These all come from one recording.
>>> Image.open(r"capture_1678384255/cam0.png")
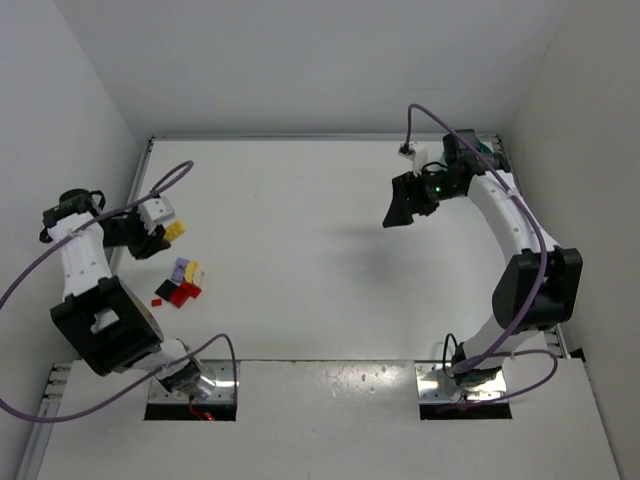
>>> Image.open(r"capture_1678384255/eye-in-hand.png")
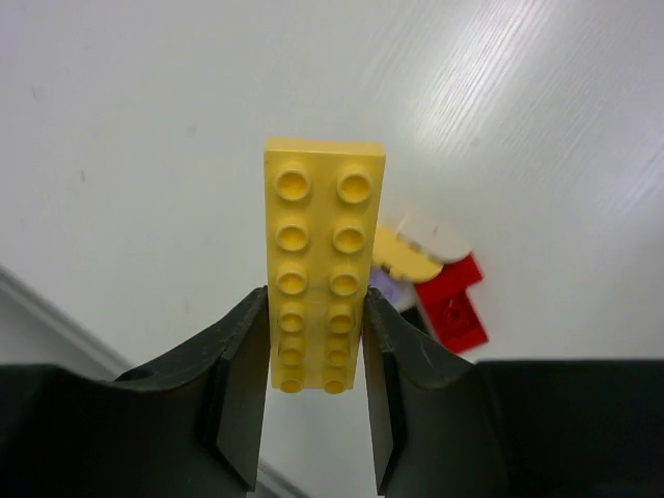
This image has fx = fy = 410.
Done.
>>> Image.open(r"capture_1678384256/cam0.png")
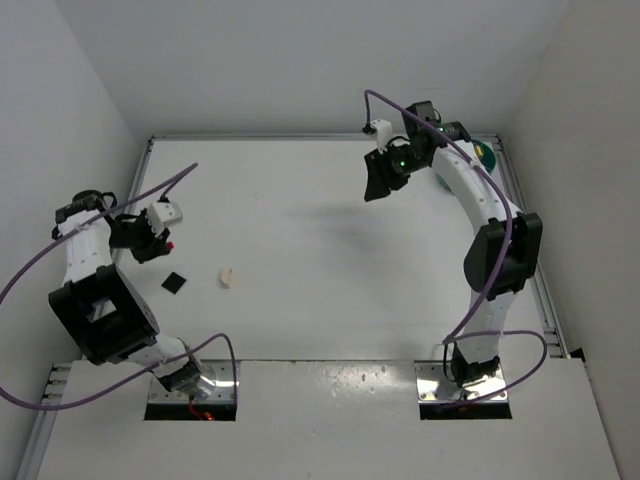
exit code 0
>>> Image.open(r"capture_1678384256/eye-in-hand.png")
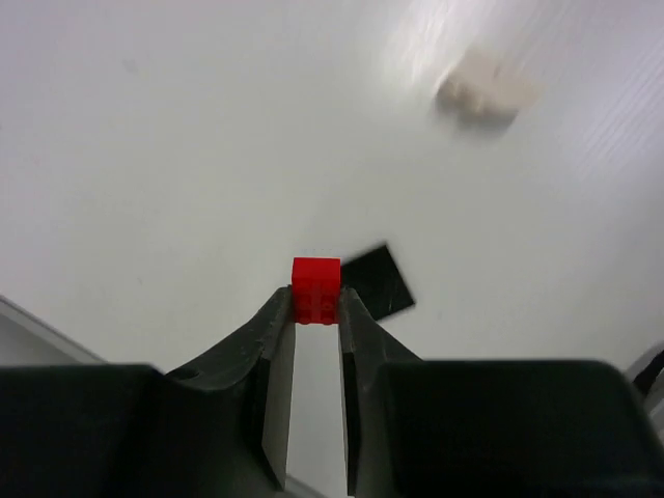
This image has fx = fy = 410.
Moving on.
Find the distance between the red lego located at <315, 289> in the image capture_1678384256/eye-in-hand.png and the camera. 5.3 inches
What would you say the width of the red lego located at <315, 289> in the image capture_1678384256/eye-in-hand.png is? 0.6 inches
